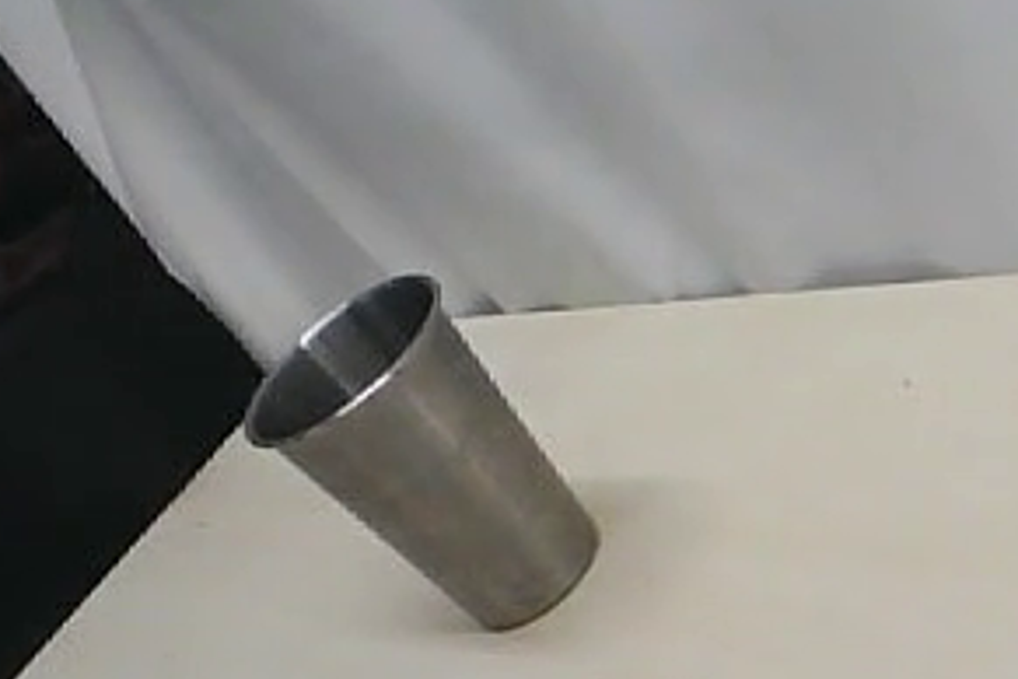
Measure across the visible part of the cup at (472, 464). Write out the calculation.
Actual span ≈ 14.1 cm
Opposite edges: (307, 333), (592, 559)
Span in pixels = √((592 − 307)² + (559 − 333)²) = 364 px
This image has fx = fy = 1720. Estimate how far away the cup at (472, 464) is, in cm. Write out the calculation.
Distance = focal length × actual span / span in pixels = 1720 × 14.1 / 364 = 66.6 cm
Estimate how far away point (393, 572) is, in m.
0.763
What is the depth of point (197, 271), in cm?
98.0
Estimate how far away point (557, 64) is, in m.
0.713
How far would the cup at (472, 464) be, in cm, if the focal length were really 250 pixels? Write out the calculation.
Distance = focal length × actual span / span in pixels = 250 × 14.1 / 364 = 9.7 cm
